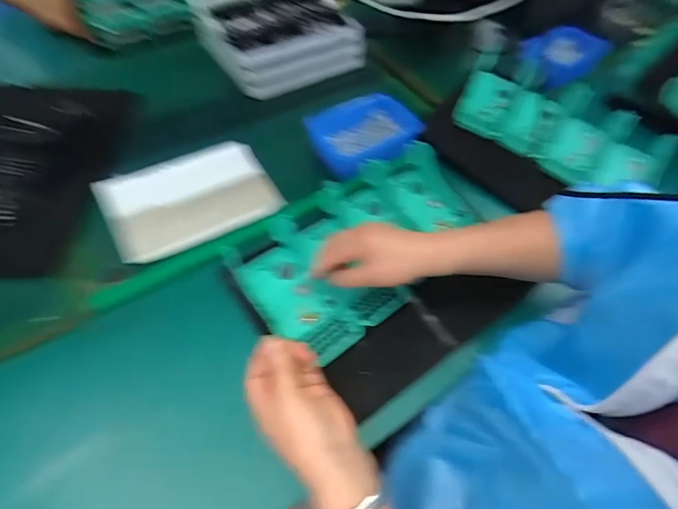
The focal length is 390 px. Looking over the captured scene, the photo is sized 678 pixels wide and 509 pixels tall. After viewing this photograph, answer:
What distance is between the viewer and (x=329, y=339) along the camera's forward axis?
0.46 meters

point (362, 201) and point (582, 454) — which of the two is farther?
point (362, 201)

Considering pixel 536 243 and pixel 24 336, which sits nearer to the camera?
pixel 536 243

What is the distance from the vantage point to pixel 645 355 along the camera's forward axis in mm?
262

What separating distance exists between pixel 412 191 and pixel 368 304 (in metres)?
0.19

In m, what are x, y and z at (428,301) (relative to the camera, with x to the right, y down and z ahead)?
(0.113, 0.059, 0.489)

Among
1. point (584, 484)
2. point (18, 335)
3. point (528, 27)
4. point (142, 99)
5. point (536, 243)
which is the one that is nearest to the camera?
point (584, 484)

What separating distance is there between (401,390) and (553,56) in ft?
2.20

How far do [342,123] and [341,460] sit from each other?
1.564ft

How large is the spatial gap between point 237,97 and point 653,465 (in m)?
0.69

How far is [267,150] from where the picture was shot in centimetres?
69.3

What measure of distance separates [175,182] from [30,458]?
1.169 feet

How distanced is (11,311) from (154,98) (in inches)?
15.24

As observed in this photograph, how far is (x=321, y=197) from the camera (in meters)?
0.53

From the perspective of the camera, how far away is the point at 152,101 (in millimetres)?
658

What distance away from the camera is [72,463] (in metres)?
0.43

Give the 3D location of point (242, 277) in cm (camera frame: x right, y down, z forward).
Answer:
(-11.6, 2.8, 48.1)

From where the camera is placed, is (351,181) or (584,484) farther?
(351,181)

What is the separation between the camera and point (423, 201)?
0.56 m

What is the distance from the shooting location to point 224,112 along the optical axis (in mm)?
676

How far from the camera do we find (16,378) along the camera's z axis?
43.4cm

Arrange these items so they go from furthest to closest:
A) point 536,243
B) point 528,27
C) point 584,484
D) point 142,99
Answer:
point 528,27 > point 142,99 > point 536,243 > point 584,484

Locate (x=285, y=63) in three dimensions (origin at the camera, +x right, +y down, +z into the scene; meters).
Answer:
(-0.087, -0.314, 0.644)
